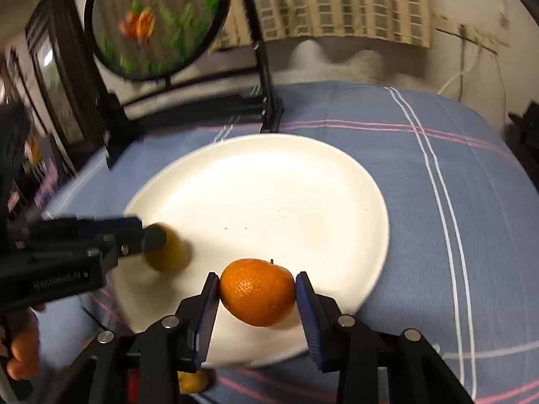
* **the orange at 257,290 - width:** 0.04 m.
* **closer to viewer the orange at 257,290 vs the white plate:** The orange.
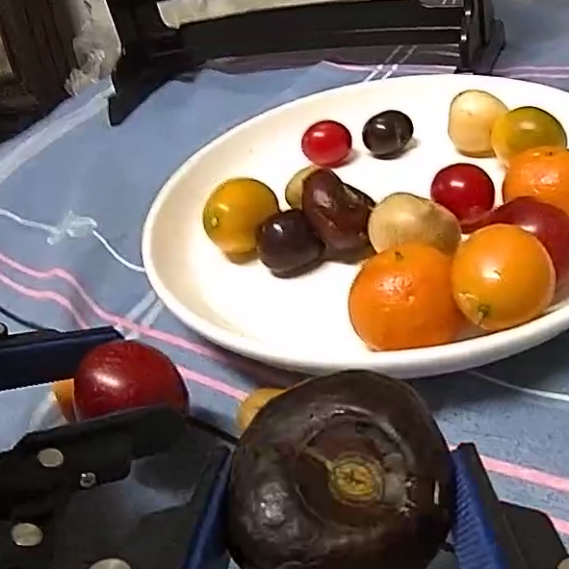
* **the dark purple fruit at 288,245 - width:** 0.03 m.
* **closer to viewer the white plate vs the pale round fruit at 476,110:** The white plate.
